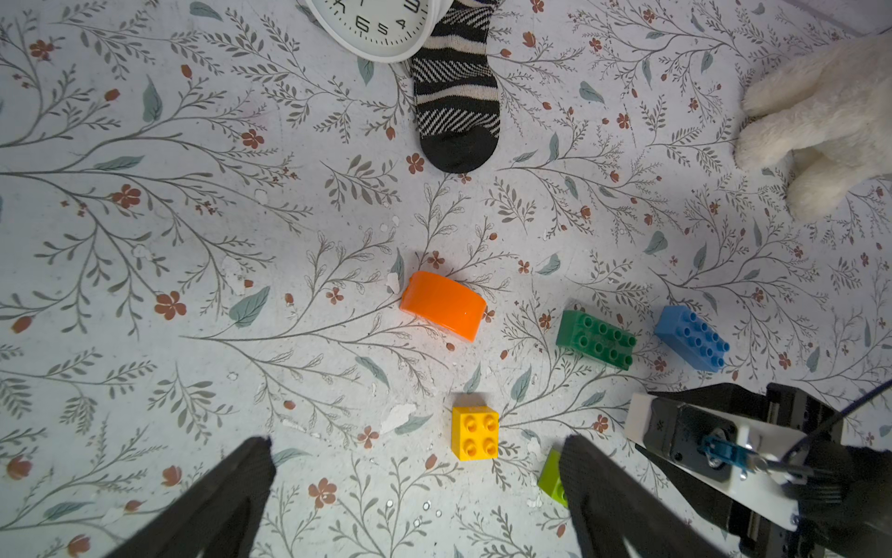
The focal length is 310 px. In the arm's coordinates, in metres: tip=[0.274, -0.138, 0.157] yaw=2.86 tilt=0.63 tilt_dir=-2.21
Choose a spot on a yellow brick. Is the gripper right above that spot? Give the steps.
Yellow brick: at (475, 421)
Where the gripper would land: (376, 370)
Gap right in the image ≈ 0.073 m
Gap up in the image ≈ -0.035 m
Image right, in the arm's axes = (cos(yaw), sin(yaw)) = (cos(2.86), sin(2.86)) = (-0.961, 0.278)
Image up, in the arm's axes = (-sin(yaw), cos(yaw)) = (-0.278, -0.961)
Move = gap right · image right + gap up · image up = 0.073 · (-0.961, 0.278) + (-0.035) · (-0.278, -0.961) = (-0.060, 0.054) m
New position = tip + move = (0.274, -0.138) + (-0.060, 0.054) = (0.214, -0.084) m
Distance to move = √((-0.060)² + 0.054²) = 0.081 m
Lined up (within 0.02 m)? 0.081 ≥ 0.02, so no
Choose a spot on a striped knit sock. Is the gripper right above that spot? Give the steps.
Striped knit sock: at (456, 89)
Where the gripper would land: (376, 370)
Gap right in the image ≈ 0.064 m
Gap up in the image ≈ 0.221 m
Image right, in the arm's axes = (cos(yaw), sin(yaw)) = (cos(2.86), sin(2.86)) = (-0.961, 0.278)
Image up, in the arm's axes = (-sin(yaw), cos(yaw)) = (-0.278, -0.961)
Move = gap right · image right + gap up · image up = 0.064 · (-0.961, 0.278) + 0.221 · (-0.278, -0.961) = (-0.123, -0.195) m
New position = tip + move = (0.274, -0.138) + (-0.123, -0.195) = (0.151, -0.333) m
Distance to move = √((-0.123)² + (-0.195)²) = 0.231 m
Lined up (within 0.02 m)? 0.231 ≥ 0.02, so no
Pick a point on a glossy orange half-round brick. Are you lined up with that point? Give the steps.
Glossy orange half-round brick: at (438, 299)
Where the gripper would land: (376, 370)
Gap right in the image ≈ 0.041 m
Gap up in the image ≈ 0.050 m
Image right, in the arm's axes = (cos(yaw), sin(yaw)) = (cos(2.86), sin(2.86)) = (-0.961, 0.278)
Image up, in the arm's axes = (-sin(yaw), cos(yaw)) = (-0.278, -0.961)
Move = gap right · image right + gap up · image up = 0.041 · (-0.961, 0.278) + 0.050 · (-0.278, -0.961) = (-0.053, -0.037) m
New position = tip + move = (0.274, -0.138) + (-0.053, -0.037) = (0.221, -0.175) m
Distance to move = √((-0.053)² + (-0.037)²) = 0.065 m
Lined up (within 0.02 m)? 0.065 ≥ 0.02, so no
